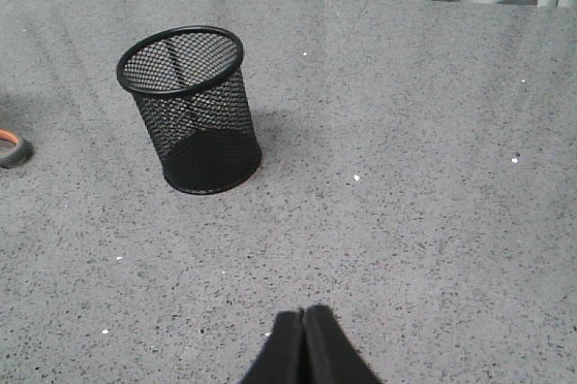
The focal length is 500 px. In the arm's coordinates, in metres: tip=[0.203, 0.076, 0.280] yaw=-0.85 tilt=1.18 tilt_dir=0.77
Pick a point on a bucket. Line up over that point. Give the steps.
Bucket: pixel (190, 108)
Where the gripper would land: below the image
Error right in the image ≈ -0.081 m
Error up in the image ≈ 0.228 m
Image right, in the arm's axes = (cos(yaw), sin(yaw)) = (cos(-0.85), sin(-0.85)) = (0.660, -0.751)
Image up, in the arm's axes = (-sin(yaw), cos(yaw)) = (0.751, 0.660)
Move = error right × image right + error up × image up = -0.081 × (0.660, -0.751) + 0.228 × (0.751, 0.660) = (0.118, 0.211) m
New position = tip + move = (0.203, 0.076) + (0.118, 0.211) = (0.321, 0.287) m
Distance to move = √(0.118² + 0.211²) = 0.242 m
Already lined up (within 0.02 m)? 0.242 ≥ 0.02, so no
